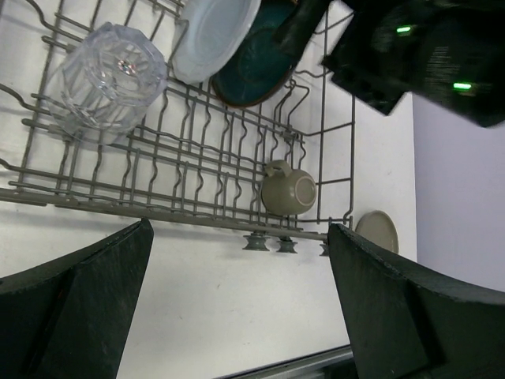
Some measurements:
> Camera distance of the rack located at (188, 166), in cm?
Approximately 37.4 centimeters.
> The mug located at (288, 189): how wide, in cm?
Maybe 7.4 centimeters.
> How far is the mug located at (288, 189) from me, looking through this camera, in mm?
It's about 400 millimeters away.
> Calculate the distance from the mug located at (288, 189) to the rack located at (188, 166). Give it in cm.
They're about 13.0 centimeters apart.
